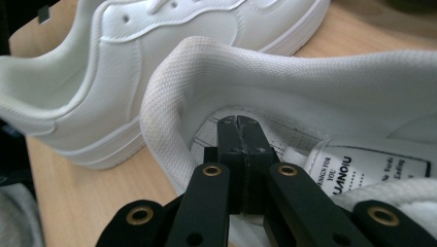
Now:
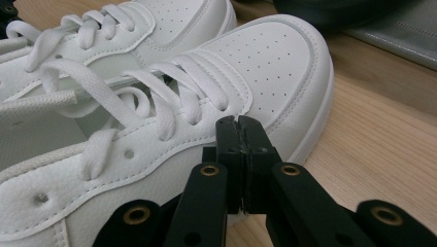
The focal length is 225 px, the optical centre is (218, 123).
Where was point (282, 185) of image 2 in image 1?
on the gripper
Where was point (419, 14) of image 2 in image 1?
out of view
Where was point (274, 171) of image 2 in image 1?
on the gripper
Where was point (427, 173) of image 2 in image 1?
out of view
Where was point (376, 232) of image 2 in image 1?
on the gripper
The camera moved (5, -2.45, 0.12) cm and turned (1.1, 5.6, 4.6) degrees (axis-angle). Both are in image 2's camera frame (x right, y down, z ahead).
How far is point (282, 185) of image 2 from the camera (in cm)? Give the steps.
Match in image 1: it moves with the camera, so can't triangulate
Depth ≈ 6.2 cm
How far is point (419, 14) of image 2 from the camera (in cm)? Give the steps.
Match in image 1: out of view, so can't triangulate
Depth ≈ 18.6 cm
